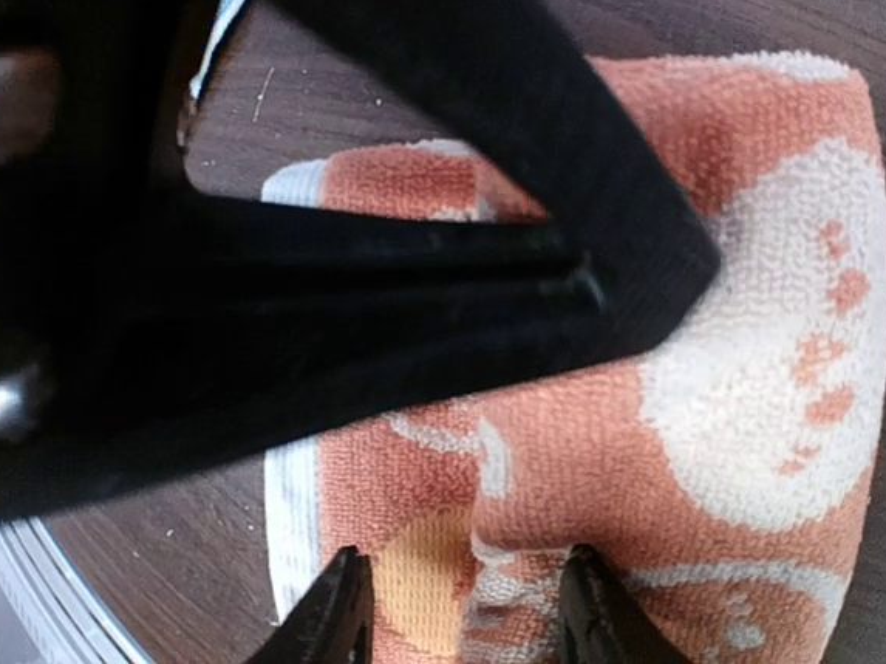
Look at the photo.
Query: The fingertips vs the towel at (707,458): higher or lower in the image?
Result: lower
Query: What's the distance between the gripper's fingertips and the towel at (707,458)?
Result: 5.4 centimetres
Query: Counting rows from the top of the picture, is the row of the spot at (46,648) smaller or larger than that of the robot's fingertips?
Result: larger
